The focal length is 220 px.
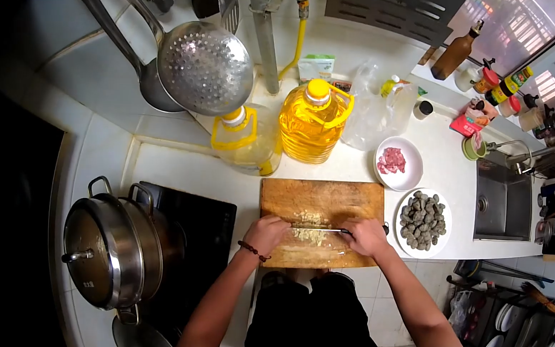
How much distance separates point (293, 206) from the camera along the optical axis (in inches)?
26.00

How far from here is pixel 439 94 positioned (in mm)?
679

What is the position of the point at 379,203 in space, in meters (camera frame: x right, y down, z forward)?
(0.323, 0.095, 0.640)

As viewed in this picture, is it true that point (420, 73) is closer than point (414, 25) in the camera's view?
No

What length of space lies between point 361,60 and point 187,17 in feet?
1.737

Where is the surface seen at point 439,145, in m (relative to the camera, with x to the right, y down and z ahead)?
(0.616, -0.117, 0.672)

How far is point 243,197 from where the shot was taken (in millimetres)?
703

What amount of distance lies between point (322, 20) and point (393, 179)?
539mm

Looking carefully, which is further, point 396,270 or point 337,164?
point 337,164

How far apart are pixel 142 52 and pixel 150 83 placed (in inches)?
2.12

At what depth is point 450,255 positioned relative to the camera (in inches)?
23.01

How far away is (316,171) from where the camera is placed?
69.4 centimetres

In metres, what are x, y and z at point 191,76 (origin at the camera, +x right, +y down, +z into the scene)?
(-0.127, -0.138, 0.275)

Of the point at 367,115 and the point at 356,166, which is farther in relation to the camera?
the point at 356,166

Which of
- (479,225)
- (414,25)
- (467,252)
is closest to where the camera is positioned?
(414,25)

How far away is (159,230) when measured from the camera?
0.488m

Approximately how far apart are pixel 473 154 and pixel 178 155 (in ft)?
3.765

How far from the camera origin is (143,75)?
0.807 feet

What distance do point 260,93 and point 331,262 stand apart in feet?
2.062

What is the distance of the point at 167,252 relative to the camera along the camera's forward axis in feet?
1.552

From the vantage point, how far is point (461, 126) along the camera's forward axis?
640 millimetres

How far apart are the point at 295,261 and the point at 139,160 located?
28.04 inches

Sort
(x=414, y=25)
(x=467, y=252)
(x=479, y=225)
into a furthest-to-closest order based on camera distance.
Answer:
(x=479, y=225) → (x=467, y=252) → (x=414, y=25)
